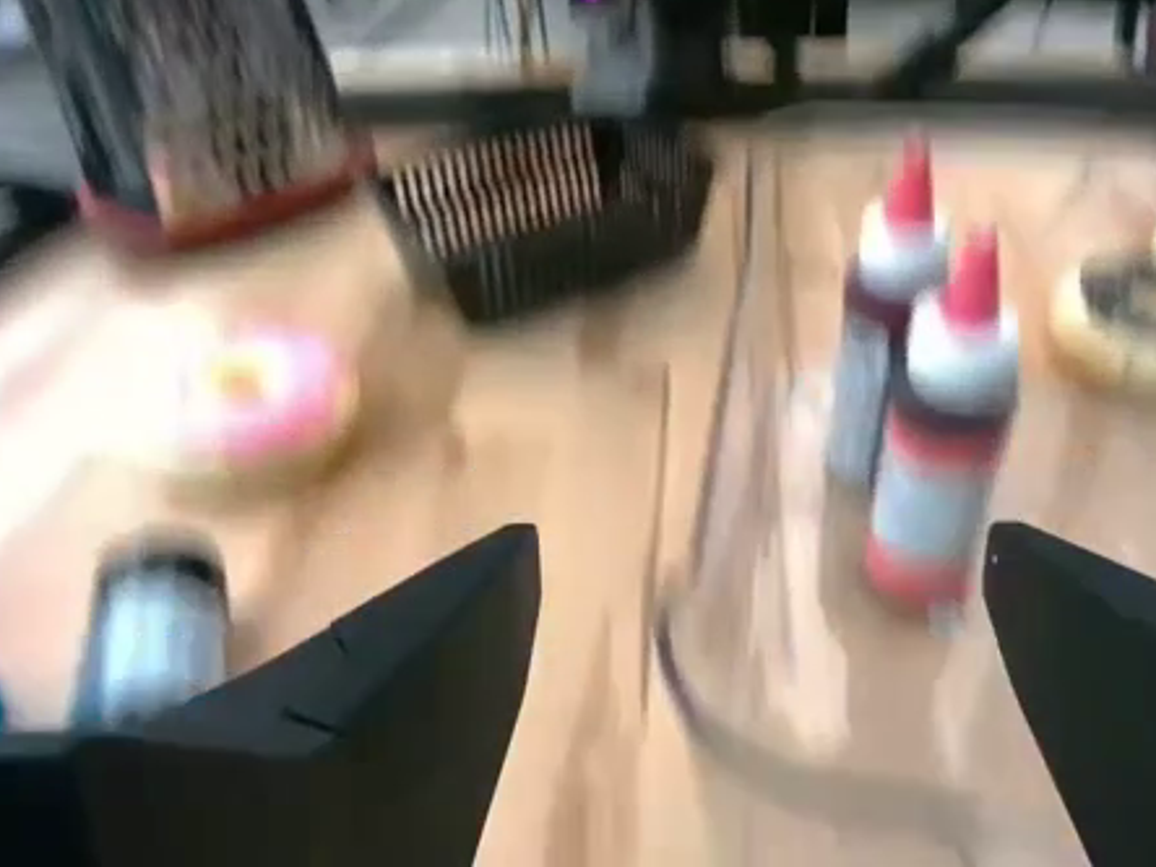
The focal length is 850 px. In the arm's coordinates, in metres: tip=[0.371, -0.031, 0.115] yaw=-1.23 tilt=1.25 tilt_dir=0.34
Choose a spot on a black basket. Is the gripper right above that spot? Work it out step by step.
Black basket: at (555, 191)
Spot straight below the gripper: below the picture
Error right in the picture ~ -0.088 m
Error up in the picture ~ 0.374 m
Picture right, in the arm's axes = (cos(yaw), sin(yaw)) = (cos(-1.23), sin(-1.23)) = (0.334, -0.942)
Picture up, in the arm's axes = (-sin(yaw), cos(yaw)) = (0.942, 0.334)
Move = error right * picture right + error up * picture up = -0.088 * (0.334, -0.942) + 0.374 * (0.942, 0.334) = (0.323, 0.208) m
New position = tip + move = (0.371, -0.031) + (0.323, 0.208) = (0.694, 0.177) m
Distance to move = sqrt(0.323**2 + 0.208**2) = 0.384 m
Lined up (within 0.02 m)? 0.384 >= 0.02, so no
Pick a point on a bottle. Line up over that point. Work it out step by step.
Bottle: at (902, 259)
Spot straight below the gripper: below the picture
Error right in the picture ~ 0.052 m
Error up in the picture ~ 0.149 m
Picture right, in the arm's axes = (cos(yaw), sin(yaw)) = (cos(-1.23), sin(-1.23)) = (0.334, -0.942)
Picture up, in the arm's axes = (-sin(yaw), cos(yaw)) = (0.942, 0.334)
Move = error right * picture right + error up * picture up = 0.052 * (0.334, -0.942) + 0.149 * (0.942, 0.334) = (0.158, 0.001) m
New position = tip + move = (0.371, -0.031) + (0.158, 0.001) = (0.529, -0.030) m
Distance to move = sqrt(0.158**2 + 0.001**2) = 0.158 m
Lined up before the move (within 0.02 m)? 0.158 >= 0.02, so no
